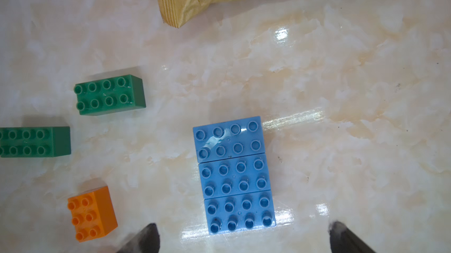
(1) How far must I push the gripper forward so the fingertips line up with the small orange lego brick at (91,207)? Answer in a sentence.
Solution: Looking down the gripper's axis, the fingertips are behind the small orange lego brick at (91,207) by 7.7 centimetres.
(2) How far to the left or right of where the gripper is pointing is the small orange lego brick at (91,207)? Answer in a sentence.
Solution: To be in line with the small orange lego brick at (91,207), the fingertips should slide 16.6 centimetres to the left.
